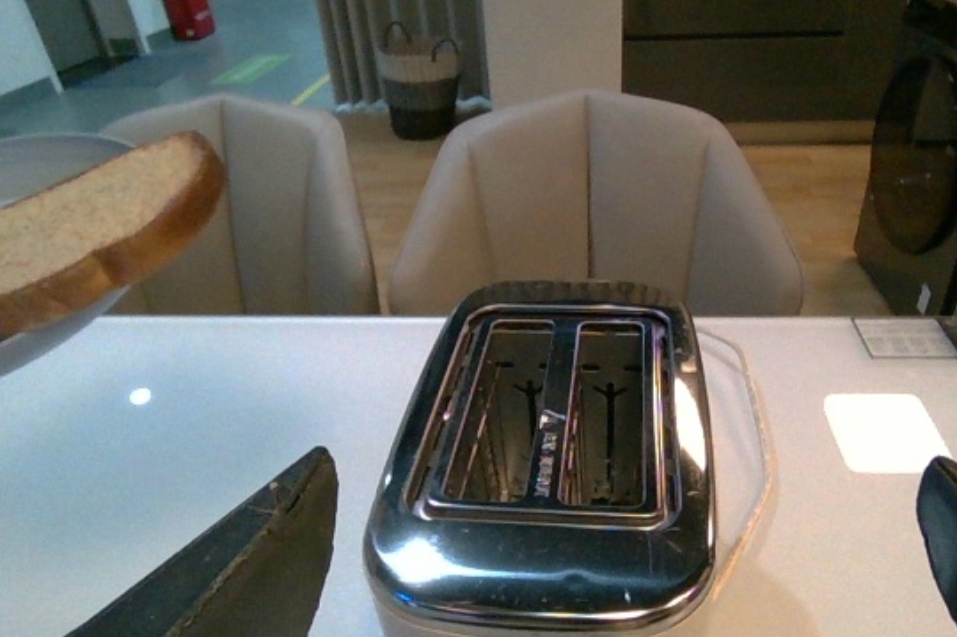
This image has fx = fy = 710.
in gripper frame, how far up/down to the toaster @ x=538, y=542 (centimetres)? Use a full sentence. The gripper's vertical error to the toaster @ x=538, y=542, expressed in its own frame, is 15.1 cm down.
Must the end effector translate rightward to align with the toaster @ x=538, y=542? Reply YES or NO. NO
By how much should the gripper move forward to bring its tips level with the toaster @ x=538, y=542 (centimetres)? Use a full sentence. Along the gripper's pointing direction, the toaster @ x=538, y=542 lies ahead of the fingertips by 12.6 cm.
